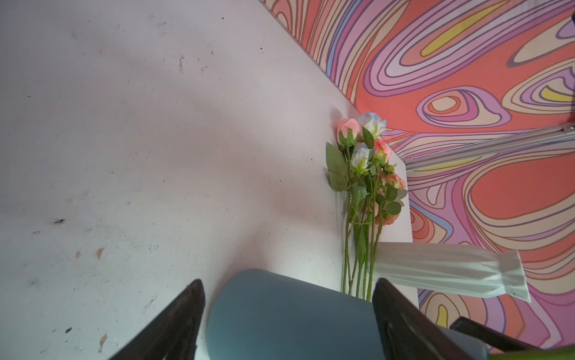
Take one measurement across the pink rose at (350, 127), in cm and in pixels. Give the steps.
Actual span ≈ 5.6 cm
Edge pixels: (336, 132), (361, 125)
Apparent span = √((361 − 336)² + (132 − 125)²) = 26 px
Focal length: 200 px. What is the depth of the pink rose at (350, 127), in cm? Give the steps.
Distance = focal length × actual span / apparent span = 200 × 5.6 / 26 = 43.1 cm
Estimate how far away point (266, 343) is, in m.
0.159
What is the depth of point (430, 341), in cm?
6.1
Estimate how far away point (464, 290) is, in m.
0.338
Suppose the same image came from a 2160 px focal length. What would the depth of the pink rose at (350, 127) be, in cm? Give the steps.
Distance = focal length × actual span / apparent span = 2160 × 5.6 / 26 = 465.2 cm
